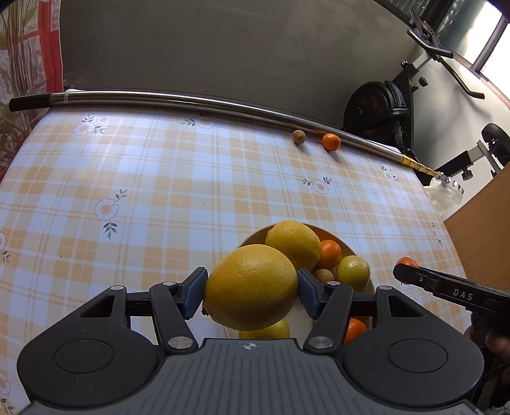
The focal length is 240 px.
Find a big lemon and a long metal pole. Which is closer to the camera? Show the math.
Big lemon: pixel (252, 289), depth ≈ 11.2 cm
Long metal pole: pixel (160, 100), depth ≈ 37.0 cm
Compare the depths: 11.2 < 37.0
Answer: big lemon
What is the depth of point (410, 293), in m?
0.316
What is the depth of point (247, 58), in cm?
116.7
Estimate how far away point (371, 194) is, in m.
0.426
